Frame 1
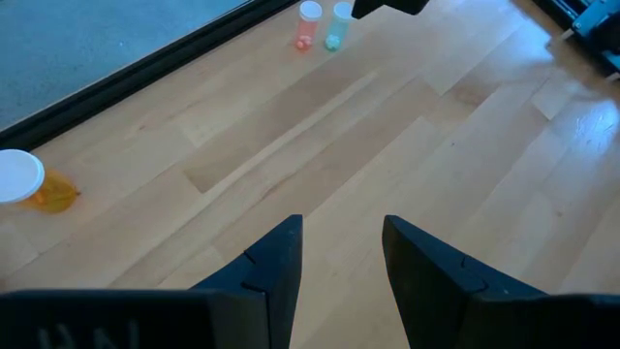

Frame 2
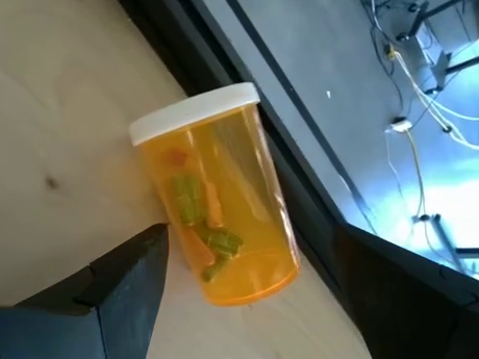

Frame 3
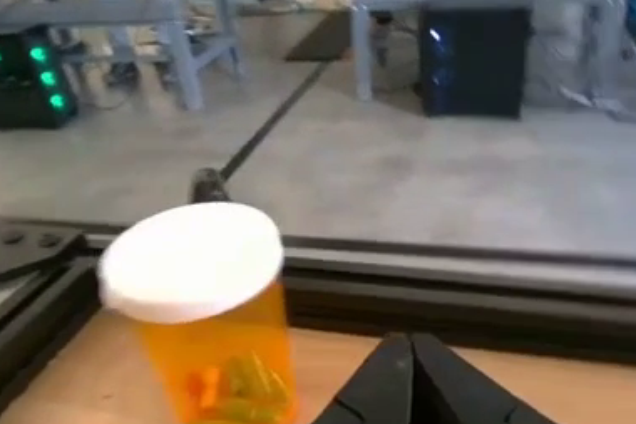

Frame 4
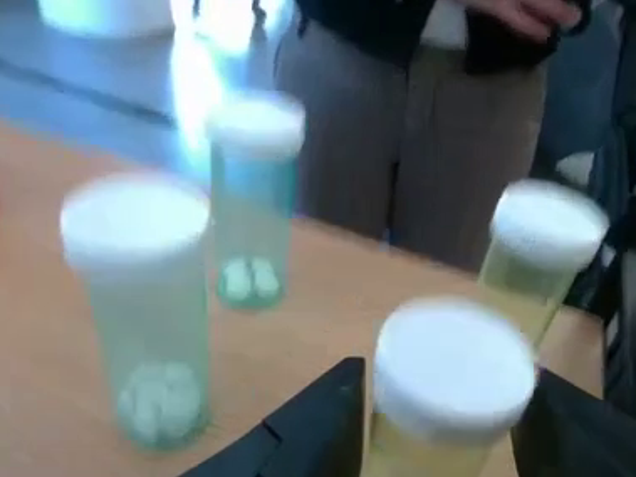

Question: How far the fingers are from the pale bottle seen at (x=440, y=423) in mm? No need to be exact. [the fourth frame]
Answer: Roughly 30 millimeters.

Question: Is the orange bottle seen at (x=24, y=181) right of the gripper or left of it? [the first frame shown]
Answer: Left.

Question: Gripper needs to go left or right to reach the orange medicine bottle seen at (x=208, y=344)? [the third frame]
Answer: Left.

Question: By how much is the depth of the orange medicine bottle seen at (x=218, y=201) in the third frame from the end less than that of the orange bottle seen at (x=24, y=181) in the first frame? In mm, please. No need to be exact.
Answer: 152 millimeters.

